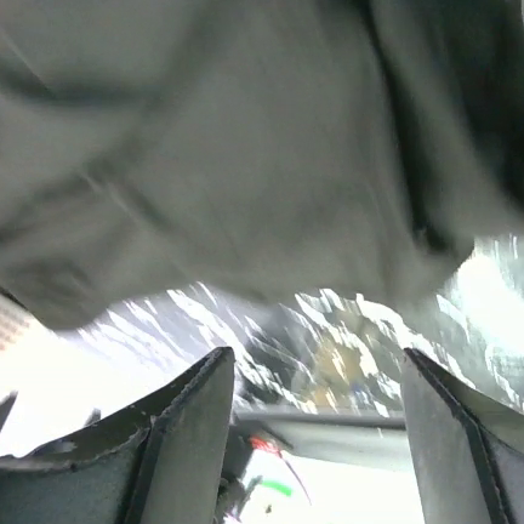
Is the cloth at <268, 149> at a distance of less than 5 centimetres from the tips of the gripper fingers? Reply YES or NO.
NO

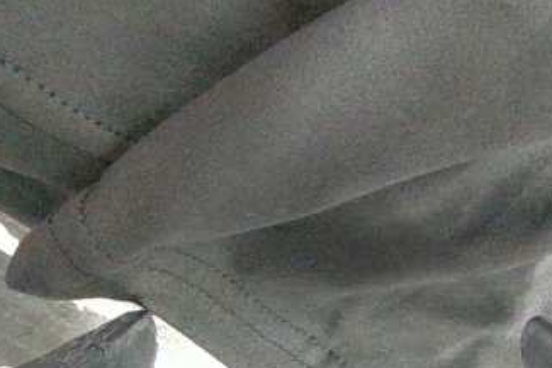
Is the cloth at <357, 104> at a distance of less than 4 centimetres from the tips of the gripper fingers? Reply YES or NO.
NO

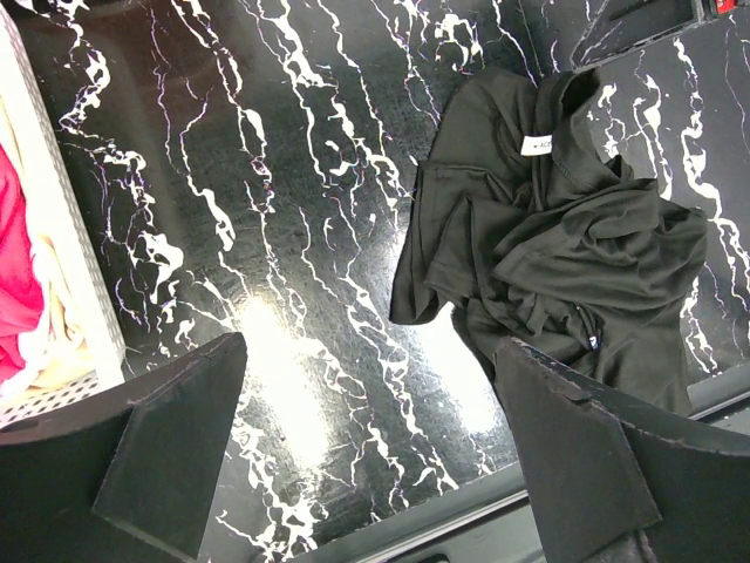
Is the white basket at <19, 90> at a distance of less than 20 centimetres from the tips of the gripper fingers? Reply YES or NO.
NO

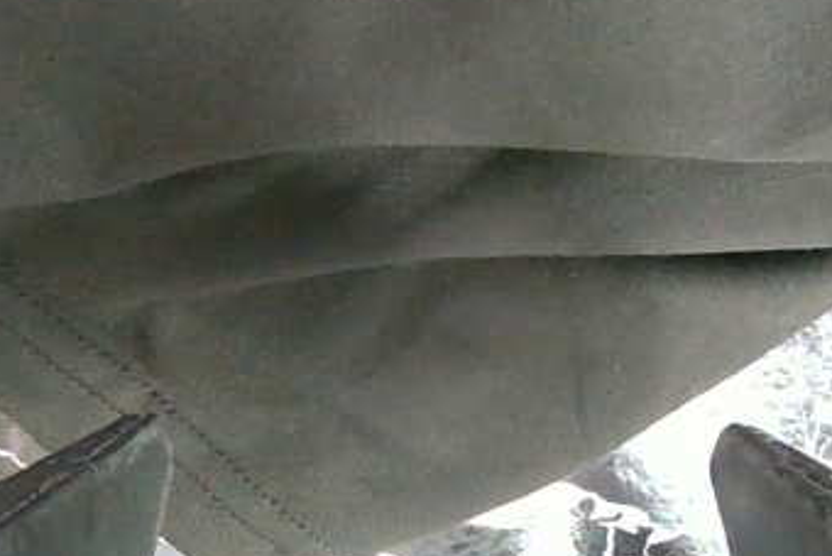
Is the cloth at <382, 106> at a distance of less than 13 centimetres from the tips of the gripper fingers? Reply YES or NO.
YES

